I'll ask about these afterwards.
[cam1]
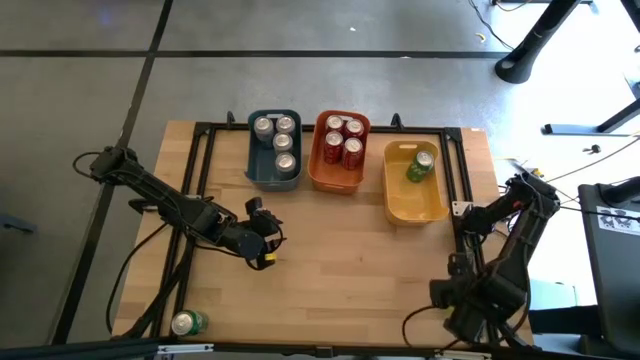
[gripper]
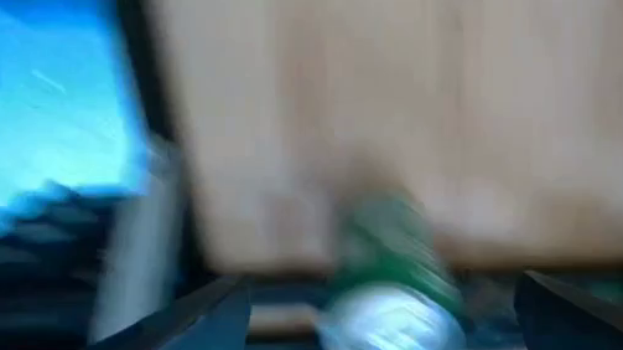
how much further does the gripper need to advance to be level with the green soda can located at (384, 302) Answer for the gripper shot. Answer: 0.060 metres.
